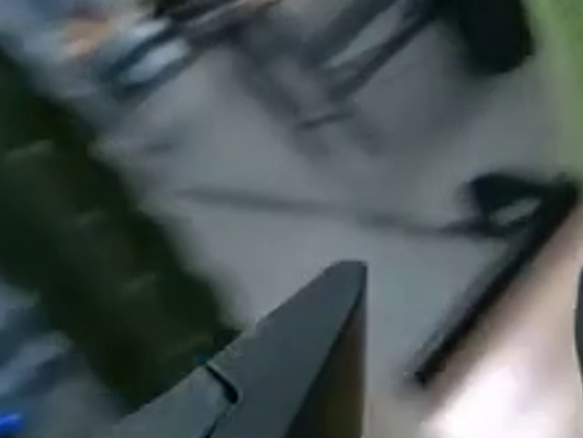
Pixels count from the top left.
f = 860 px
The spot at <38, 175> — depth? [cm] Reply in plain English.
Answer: It's 33.4 centimeters away.
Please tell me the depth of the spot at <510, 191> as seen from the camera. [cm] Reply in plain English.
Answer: About 65.2 centimeters from the camera.
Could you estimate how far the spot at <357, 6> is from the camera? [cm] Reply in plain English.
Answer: 348.3 centimeters or so.
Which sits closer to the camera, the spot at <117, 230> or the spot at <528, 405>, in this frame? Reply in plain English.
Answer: That's the spot at <117, 230>.
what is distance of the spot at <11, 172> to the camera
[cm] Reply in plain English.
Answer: Approximately 33.3 centimeters.
